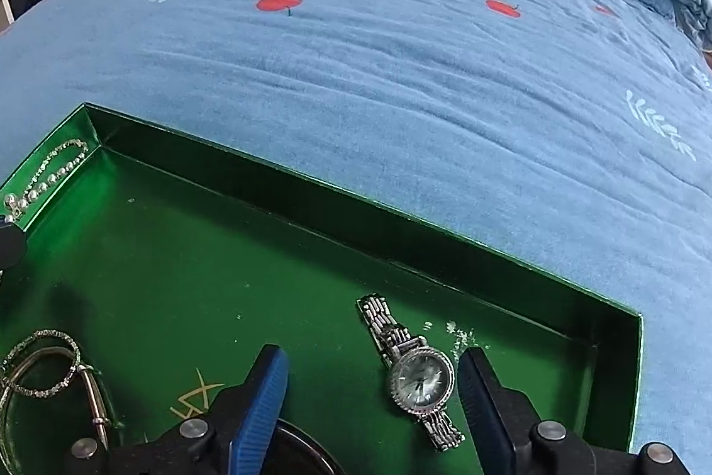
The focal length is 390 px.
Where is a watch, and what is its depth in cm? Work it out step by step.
Position in the image: (421, 373)
Opposite edges: (388, 380), (448, 357)
Apparent size = √((448 − 388)² + (380 − 357)²) = 64 px
Real size ≈ 2.4 cm
Distance from the camera = focal length × real size ÷ apparent size = 390 × 2.4 ÷ 64 = 14.6 cm
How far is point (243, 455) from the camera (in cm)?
7.5
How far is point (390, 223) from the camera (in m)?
0.148
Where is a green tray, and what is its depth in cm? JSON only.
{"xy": [180, 253], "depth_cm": 15.8}
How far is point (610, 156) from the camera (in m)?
0.241
